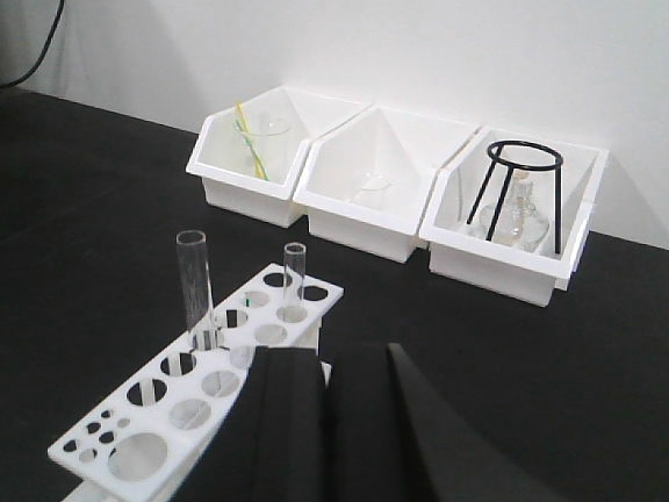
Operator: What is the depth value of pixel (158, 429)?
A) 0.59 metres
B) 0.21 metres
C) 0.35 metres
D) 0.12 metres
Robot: C)
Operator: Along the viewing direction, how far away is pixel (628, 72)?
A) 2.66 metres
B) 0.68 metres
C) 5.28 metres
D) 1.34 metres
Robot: B)
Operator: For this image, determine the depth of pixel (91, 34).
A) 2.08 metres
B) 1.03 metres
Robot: B)
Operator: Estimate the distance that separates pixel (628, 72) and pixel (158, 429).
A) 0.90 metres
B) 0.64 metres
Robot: B)
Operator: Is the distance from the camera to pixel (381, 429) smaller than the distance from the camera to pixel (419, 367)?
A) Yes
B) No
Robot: A)
